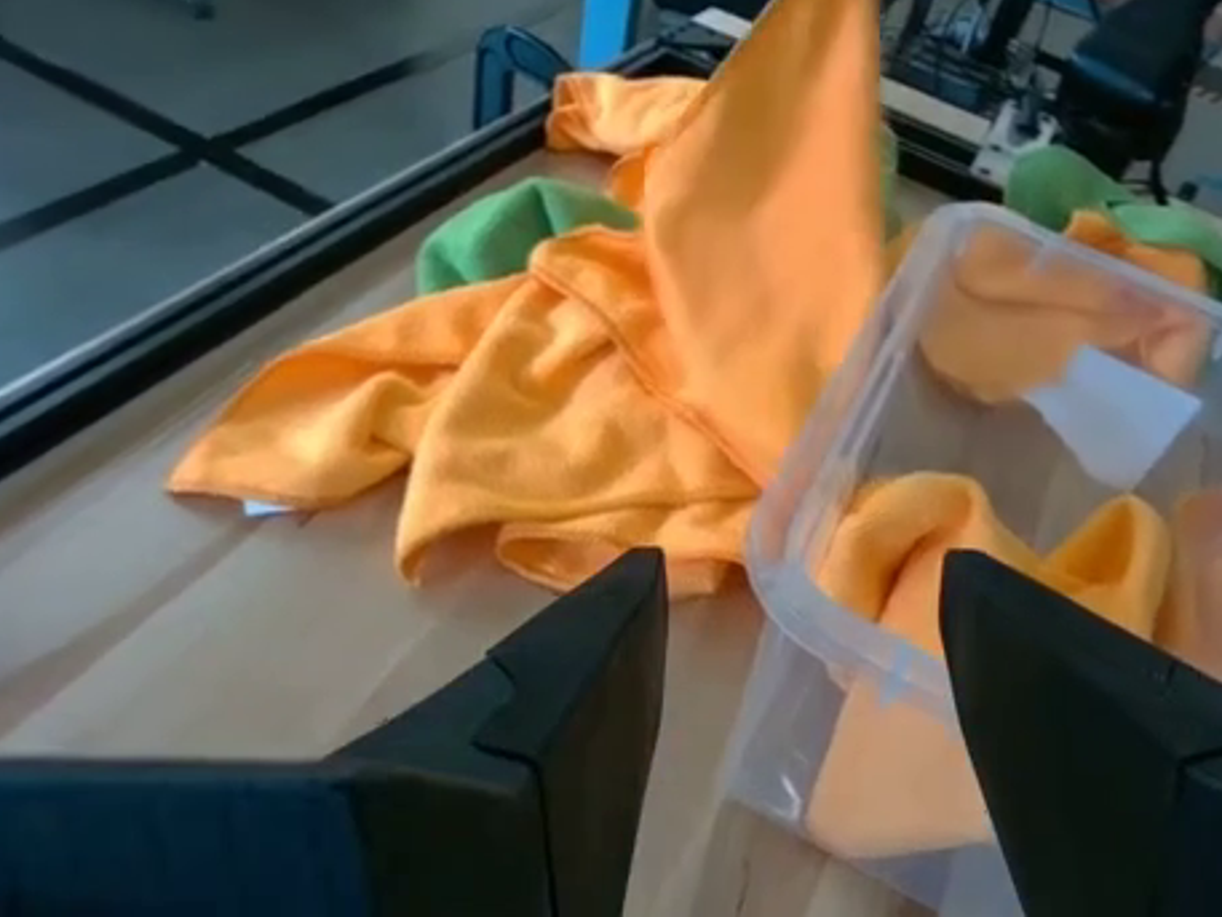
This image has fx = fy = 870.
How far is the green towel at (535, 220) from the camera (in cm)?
48.2
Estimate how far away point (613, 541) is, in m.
0.373
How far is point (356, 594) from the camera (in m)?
0.352
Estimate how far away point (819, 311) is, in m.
0.418
